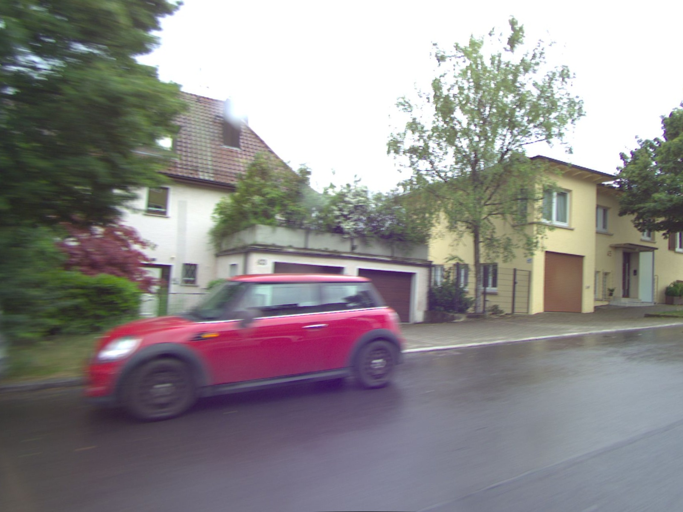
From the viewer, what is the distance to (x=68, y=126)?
19.6 ft

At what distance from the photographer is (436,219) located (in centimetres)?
1861

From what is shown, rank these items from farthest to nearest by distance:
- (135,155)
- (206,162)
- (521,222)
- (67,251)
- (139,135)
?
(206,162) > (521,222) > (67,251) > (135,155) > (139,135)

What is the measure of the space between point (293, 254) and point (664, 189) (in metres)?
13.6

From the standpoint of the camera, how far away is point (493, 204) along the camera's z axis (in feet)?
49.3

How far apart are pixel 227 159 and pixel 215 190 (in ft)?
6.24

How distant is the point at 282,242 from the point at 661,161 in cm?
1439

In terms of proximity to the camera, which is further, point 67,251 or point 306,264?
point 306,264

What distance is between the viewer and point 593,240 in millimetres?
18880

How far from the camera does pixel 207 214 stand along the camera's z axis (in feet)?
59.9

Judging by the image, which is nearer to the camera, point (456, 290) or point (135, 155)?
point (135, 155)

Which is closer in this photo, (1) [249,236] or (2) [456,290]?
(1) [249,236]

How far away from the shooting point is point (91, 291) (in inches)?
375

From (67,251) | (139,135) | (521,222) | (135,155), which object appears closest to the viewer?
(139,135)

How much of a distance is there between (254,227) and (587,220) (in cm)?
1371

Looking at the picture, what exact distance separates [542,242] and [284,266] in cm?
1000

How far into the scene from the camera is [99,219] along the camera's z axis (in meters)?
7.53

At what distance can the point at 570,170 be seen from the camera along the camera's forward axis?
16590mm

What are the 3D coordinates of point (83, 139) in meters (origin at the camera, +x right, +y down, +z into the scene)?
(-3.86, -1.69, 6.60)

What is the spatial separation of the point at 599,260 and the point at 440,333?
13425 mm

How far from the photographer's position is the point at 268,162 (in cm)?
1421

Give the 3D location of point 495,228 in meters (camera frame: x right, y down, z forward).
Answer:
(6.59, -1.13, 17.55)

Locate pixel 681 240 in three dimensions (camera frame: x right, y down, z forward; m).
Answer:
(18.76, -0.81, 22.04)
